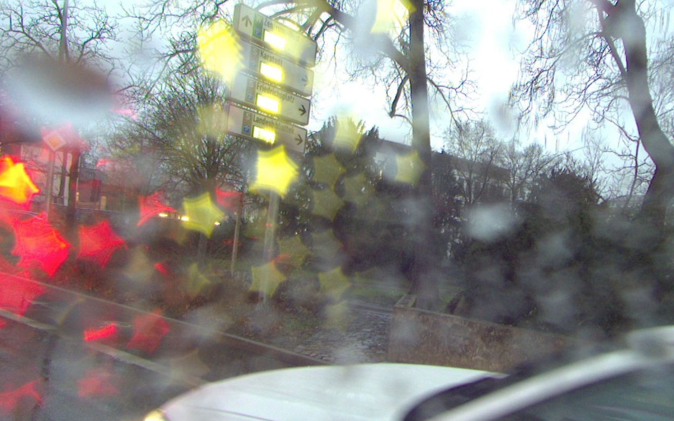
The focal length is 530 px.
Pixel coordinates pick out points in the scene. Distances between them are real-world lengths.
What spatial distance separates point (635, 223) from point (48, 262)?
1390 cm

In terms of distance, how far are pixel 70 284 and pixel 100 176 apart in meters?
3.61

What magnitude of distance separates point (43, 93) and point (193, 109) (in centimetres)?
727

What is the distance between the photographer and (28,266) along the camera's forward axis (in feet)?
47.2

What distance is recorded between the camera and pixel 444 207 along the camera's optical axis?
3905 cm

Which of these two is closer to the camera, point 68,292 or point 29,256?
point 68,292

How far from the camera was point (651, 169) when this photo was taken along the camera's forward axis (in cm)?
945

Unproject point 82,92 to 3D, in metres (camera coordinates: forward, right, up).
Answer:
(15.40, -6.57, 2.91)

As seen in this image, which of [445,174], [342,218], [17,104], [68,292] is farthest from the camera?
[445,174]

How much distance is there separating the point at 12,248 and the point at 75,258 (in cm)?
484

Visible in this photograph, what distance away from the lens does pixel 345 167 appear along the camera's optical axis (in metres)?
30.9

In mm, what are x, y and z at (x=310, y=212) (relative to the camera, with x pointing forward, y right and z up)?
(32907, -1506, -148)

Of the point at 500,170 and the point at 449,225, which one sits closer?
the point at 449,225

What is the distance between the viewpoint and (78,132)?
1545cm

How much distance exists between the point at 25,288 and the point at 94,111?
4.75 meters

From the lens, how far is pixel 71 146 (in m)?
15.4

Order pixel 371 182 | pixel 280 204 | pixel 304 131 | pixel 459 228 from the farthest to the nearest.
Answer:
pixel 459 228, pixel 371 182, pixel 280 204, pixel 304 131

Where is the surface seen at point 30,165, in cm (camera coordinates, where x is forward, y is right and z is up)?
(1503, -775, 103)

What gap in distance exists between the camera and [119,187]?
51.9 feet

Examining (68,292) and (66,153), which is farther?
(66,153)

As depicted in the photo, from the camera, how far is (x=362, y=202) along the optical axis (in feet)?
116

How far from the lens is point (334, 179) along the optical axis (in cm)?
3103

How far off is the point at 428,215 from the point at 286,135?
8758 millimetres
